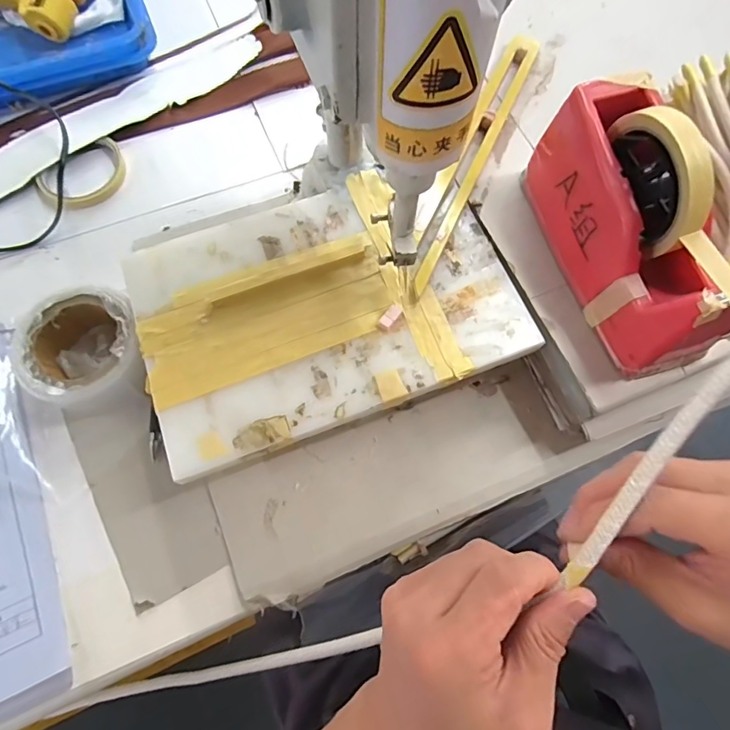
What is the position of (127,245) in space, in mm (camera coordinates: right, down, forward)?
(-236, -119, 465)

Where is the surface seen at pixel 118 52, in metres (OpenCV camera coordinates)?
(-0.267, -0.339, 0.507)

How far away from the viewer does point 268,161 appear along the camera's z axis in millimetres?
500

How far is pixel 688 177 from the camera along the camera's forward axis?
283 mm

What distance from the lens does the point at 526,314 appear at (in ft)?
1.238

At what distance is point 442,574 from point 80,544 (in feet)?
0.997

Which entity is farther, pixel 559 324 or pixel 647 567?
pixel 559 324

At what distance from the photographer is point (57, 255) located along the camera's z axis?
45.7 centimetres

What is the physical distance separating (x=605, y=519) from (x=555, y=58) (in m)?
0.460

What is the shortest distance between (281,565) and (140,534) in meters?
0.117

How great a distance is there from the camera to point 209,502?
383 millimetres

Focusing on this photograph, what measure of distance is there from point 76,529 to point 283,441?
0.621ft

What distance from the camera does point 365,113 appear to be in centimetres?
23.1

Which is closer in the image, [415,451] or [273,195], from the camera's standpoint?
[415,451]

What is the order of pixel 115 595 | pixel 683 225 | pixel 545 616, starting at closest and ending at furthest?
1. pixel 545 616
2. pixel 683 225
3. pixel 115 595

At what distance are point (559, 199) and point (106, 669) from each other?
0.493 m

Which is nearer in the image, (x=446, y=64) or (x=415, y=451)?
(x=446, y=64)

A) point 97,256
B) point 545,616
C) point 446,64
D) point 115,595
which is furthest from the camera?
point 97,256

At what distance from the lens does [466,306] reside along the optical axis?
14.97 inches

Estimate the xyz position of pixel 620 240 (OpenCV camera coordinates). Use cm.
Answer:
(17.8, -8.6, 32.4)

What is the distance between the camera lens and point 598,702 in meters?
0.399

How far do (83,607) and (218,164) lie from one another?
1.402ft

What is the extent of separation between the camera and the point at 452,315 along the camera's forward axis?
1.239 ft
